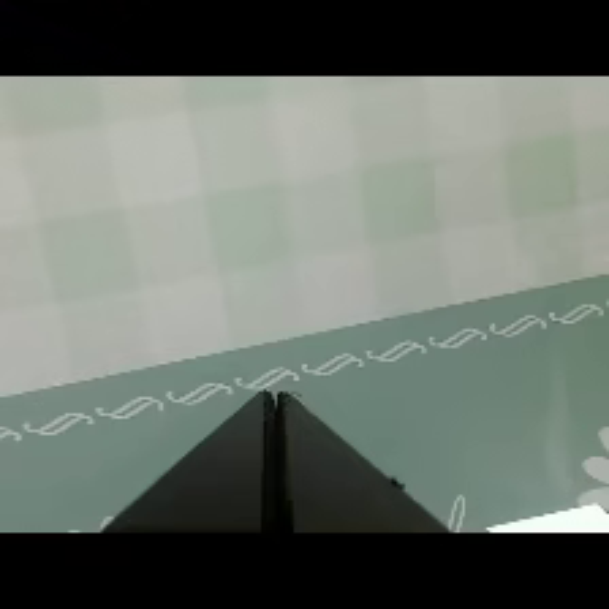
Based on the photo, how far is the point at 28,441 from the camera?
12.43 inches

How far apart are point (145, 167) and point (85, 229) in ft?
0.13

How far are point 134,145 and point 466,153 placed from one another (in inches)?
6.57

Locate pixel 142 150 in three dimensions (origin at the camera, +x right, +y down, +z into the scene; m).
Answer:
(-0.066, -0.078, 0.308)

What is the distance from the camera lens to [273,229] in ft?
1.06

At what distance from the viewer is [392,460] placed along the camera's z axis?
1.157 ft

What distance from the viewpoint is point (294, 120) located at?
319 mm

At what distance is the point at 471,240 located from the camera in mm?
344

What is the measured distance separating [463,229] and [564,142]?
0.07m

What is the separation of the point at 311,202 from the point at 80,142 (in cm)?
11.3

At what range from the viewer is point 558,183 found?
34.8cm

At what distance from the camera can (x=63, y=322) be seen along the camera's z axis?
31.2cm

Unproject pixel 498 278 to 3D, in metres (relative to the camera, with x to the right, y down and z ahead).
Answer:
(0.115, -0.020, 0.350)

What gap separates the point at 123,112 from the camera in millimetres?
304

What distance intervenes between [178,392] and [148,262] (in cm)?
6.7

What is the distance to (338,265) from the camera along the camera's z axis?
333mm

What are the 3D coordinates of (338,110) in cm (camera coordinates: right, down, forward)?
(2.7, -10.1, 32.2)

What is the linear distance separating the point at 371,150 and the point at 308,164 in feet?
0.11
